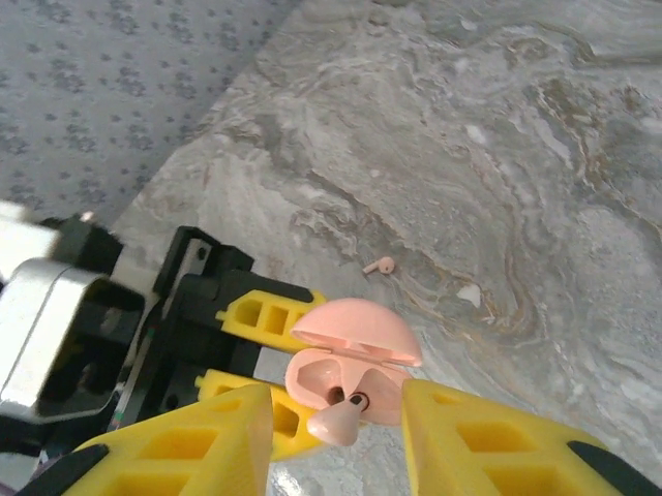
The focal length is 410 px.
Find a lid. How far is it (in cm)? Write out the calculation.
Location: (357, 326)
Opposite edges: (305, 315), (416, 339)
Apparent size = √((416 − 305)² + (339 − 315)²) = 114 px
Physical size ≈ 3.9 cm
Depth = focal length × physical size / apparent size = 410 × 3.9 / 114 = 14.0 cm
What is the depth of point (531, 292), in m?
0.331
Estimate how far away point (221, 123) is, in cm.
63.3
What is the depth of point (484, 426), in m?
0.071
